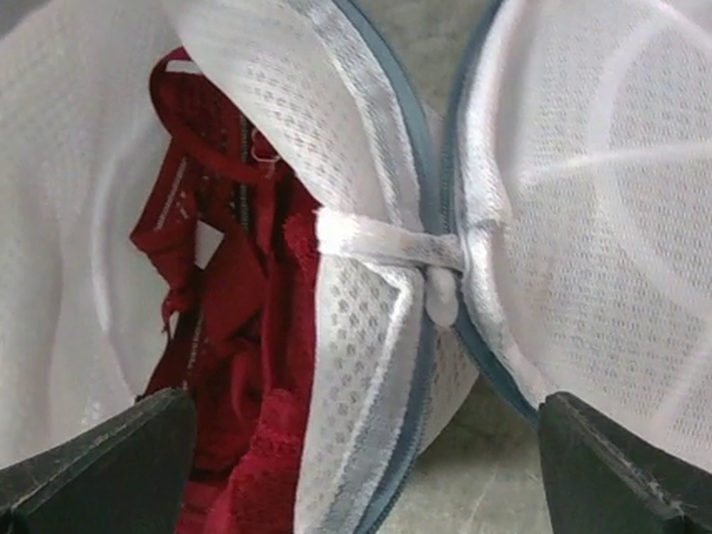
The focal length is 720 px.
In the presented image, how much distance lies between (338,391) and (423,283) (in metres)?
0.029

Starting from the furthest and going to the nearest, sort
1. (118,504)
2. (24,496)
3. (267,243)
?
1. (267,243)
2. (118,504)
3. (24,496)

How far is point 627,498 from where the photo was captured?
0.089 m

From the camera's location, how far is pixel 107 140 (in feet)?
0.846

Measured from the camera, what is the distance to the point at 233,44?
0.581 feet

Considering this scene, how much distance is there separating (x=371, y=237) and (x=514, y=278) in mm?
34

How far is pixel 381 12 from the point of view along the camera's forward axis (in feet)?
0.924

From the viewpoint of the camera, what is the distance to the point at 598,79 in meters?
0.166

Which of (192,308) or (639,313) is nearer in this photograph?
(639,313)

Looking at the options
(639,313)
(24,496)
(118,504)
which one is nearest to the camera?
(24,496)

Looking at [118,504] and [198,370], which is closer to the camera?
[118,504]

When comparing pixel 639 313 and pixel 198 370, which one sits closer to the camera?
pixel 639 313

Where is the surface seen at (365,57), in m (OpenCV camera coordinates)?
(0.002, -0.047, 0.166)

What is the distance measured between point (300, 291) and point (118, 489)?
14.0cm

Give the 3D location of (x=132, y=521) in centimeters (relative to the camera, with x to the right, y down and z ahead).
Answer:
(-3.6, 4.1, 11.5)

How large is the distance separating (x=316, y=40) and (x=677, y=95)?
0.270 feet

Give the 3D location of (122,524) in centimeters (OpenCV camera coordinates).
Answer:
(-3.6, 4.0, 11.1)

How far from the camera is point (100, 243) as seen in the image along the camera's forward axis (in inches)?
10.62

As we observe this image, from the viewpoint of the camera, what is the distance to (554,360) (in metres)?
0.155

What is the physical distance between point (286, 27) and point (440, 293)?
7.0 centimetres

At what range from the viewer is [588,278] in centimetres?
15.5

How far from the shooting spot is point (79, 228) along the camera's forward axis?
0.851 feet
